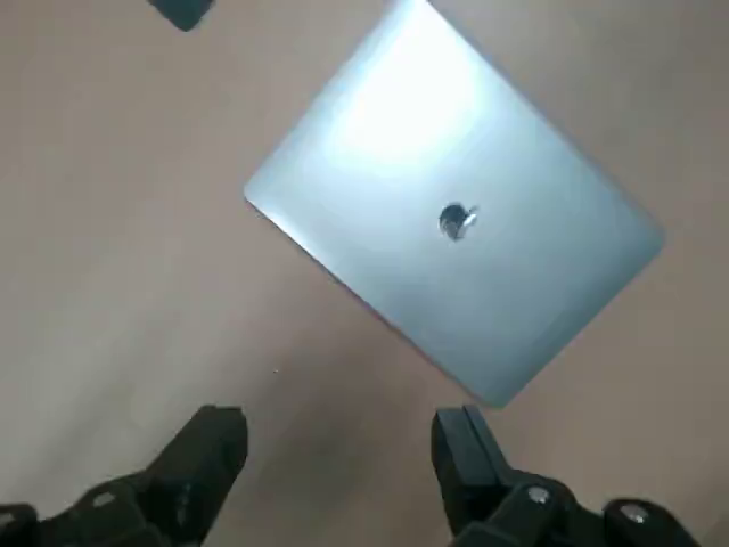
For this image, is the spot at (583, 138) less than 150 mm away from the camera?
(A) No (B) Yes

A

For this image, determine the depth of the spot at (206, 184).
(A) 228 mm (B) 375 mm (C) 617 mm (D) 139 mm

B

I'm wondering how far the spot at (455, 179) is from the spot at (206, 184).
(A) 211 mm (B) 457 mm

A

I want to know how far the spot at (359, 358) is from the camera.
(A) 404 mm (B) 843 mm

A

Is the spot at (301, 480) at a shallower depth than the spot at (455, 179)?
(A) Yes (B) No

B

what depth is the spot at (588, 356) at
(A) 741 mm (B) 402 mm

B

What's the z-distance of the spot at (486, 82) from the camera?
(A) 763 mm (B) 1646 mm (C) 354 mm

C

